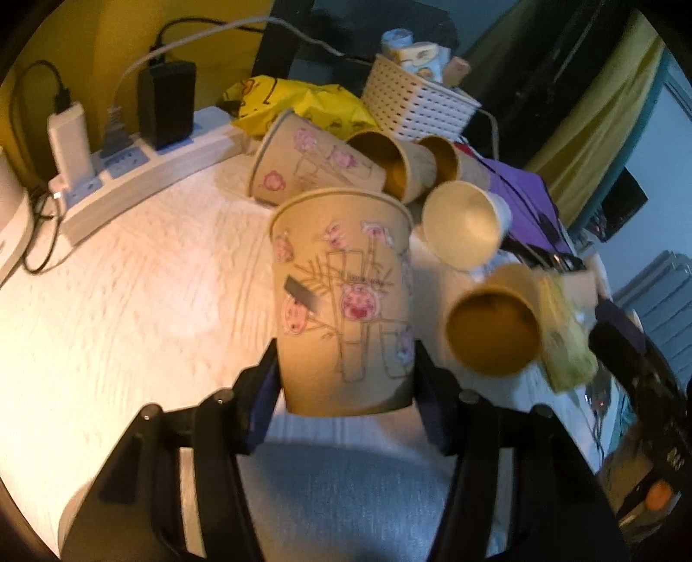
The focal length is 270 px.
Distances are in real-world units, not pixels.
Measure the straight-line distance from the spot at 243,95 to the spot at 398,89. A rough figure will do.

15 cm.

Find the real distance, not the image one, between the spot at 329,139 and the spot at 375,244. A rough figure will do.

10 cm.

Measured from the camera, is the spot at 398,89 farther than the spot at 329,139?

Yep.

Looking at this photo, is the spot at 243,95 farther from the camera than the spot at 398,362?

Yep.

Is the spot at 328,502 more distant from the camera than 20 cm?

Nope.

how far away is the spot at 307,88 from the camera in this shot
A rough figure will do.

19 cm.

